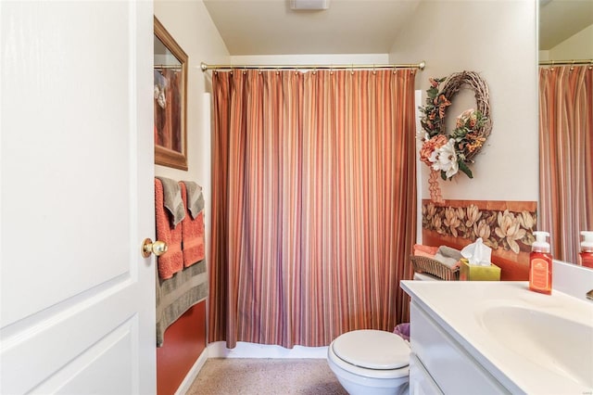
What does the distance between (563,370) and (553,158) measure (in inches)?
25.4

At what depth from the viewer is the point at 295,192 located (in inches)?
68.2

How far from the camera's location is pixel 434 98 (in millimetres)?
1479

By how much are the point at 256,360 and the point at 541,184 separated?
75.3 inches

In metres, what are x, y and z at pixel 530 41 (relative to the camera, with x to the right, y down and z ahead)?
(0.88, -0.58, 0.93)

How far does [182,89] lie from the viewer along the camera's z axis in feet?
4.78

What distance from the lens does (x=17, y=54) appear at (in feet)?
1.42

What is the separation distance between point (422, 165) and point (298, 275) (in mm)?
1157

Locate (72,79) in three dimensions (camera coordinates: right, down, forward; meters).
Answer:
(-0.49, -0.26, 0.54)

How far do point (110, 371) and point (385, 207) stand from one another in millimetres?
1593

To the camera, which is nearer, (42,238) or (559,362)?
(42,238)

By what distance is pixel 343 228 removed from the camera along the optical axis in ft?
5.65

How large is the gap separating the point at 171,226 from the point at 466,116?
1498 mm

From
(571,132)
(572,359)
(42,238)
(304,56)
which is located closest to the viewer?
(42,238)

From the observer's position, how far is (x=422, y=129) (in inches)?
64.1

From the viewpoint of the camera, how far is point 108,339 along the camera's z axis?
0.65 meters

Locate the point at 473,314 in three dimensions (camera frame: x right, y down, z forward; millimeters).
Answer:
(469, 312, 659)

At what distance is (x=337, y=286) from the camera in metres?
1.73

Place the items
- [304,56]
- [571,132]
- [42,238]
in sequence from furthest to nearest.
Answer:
[304,56], [571,132], [42,238]

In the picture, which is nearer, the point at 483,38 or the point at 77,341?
the point at 77,341

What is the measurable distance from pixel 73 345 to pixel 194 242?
2.78 ft

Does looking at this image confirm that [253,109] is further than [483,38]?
Yes

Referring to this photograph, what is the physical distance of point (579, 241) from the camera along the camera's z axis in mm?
771
